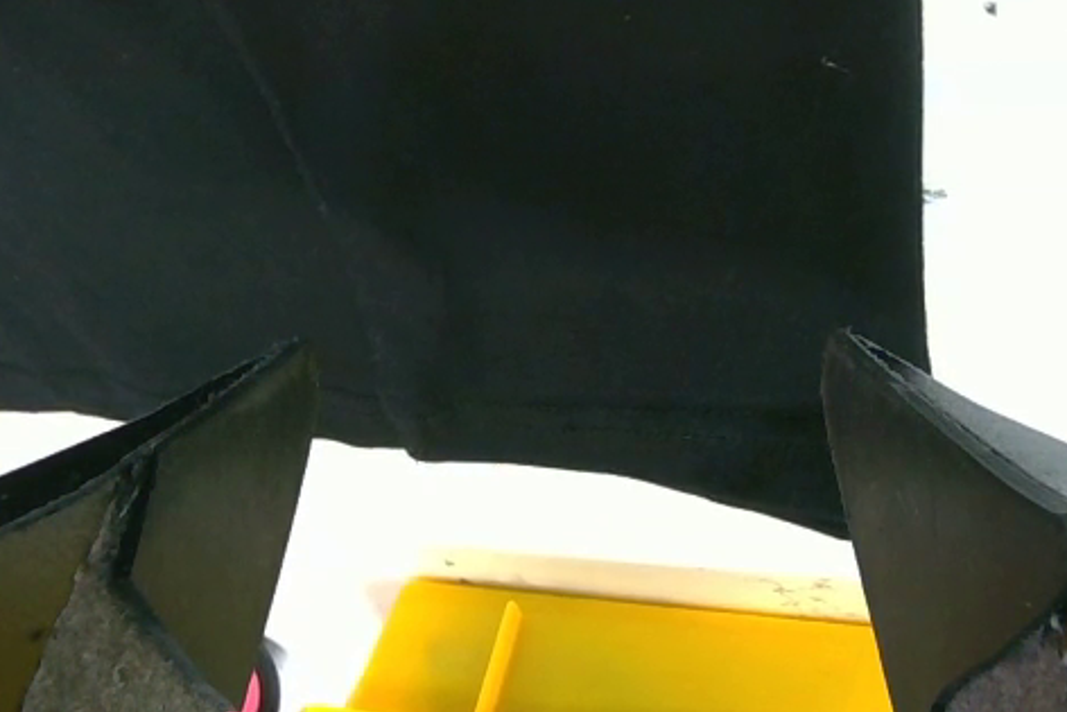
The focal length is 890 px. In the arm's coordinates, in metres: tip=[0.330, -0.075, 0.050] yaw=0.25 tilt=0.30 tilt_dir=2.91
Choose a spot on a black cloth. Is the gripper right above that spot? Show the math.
Black cloth: at (460, 44)
Spot straight below the gripper: (614, 226)
Error right in the picture ≈ -0.028 m
Error up in the picture ≈ 0.036 m
Picture right, in the arm's axes = (cos(yaw), sin(yaw)) = (cos(0.25), sin(0.25)) = (0.969, 0.247)
Picture up, in the arm's axes = (-sin(yaw), cos(yaw)) = (-0.247, 0.969)
Move = error right × picture right + error up × picture up = -0.028 × (0.969, 0.247) + 0.036 × (-0.247, 0.969) = (-0.036, 0.028) m
New position = tip + move = (0.330, -0.075) + (-0.036, 0.028) = (0.294, -0.047) m
Distance to move = √((-0.036)² + 0.028²) = 0.046 m
Lined up (within 0.02 m)? 0.046 ≥ 0.02, so no
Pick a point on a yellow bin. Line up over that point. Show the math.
Yellow bin: at (489, 683)
Spot straight below the gripper: (614, 226)
Error right in the picture ≈ -0.026 m
Error up in the picture ≈ -0.154 m
Picture right, in the arm's axes = (cos(yaw), sin(yaw)) = (cos(0.25), sin(0.25)) = (0.969, 0.247)
Picture up, in the arm's axes = (-sin(yaw), cos(yaw)) = (-0.247, 0.969)
Move = error right × picture right + error up × picture up = -0.026 × (0.969, 0.247) + (-0.154) × (-0.247, 0.969) = (0.013, -0.156) m
New position = tip + move = (0.330, -0.075) + (0.013, -0.156) = (0.343, -0.231) m
Distance to move = √(0.013² + (-0.156)²) = 0.157 m
Lined up already (within 0.02 m)? 0.157 ≥ 0.02, so no
